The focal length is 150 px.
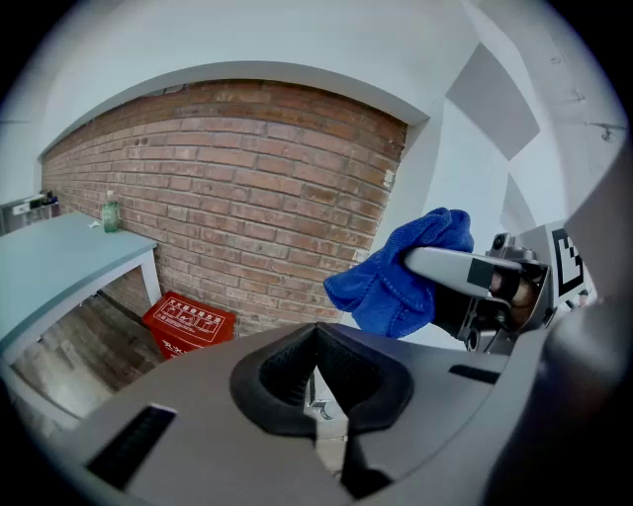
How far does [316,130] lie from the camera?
42.7 centimetres

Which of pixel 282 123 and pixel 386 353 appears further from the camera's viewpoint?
pixel 282 123

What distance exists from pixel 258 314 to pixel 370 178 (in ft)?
2.434

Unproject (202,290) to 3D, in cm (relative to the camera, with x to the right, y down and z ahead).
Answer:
(-52.9, 17.6, 58.1)

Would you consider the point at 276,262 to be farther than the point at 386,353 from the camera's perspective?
Yes

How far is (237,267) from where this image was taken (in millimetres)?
556

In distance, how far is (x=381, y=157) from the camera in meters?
0.470

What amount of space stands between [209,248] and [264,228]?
0.828 feet

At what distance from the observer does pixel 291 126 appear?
0.414 m

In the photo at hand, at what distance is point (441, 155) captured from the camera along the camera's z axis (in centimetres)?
30.5

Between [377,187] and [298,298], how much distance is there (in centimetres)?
54.7

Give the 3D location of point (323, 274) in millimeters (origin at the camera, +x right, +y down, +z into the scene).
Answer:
(28, 89, 592)

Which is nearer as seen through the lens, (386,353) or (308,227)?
(386,353)

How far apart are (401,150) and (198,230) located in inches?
33.40

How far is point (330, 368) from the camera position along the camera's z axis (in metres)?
0.086

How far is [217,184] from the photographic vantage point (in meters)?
0.449

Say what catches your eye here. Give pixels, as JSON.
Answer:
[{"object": "cloth", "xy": [401, 272]}]

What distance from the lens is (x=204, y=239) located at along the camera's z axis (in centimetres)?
50.9
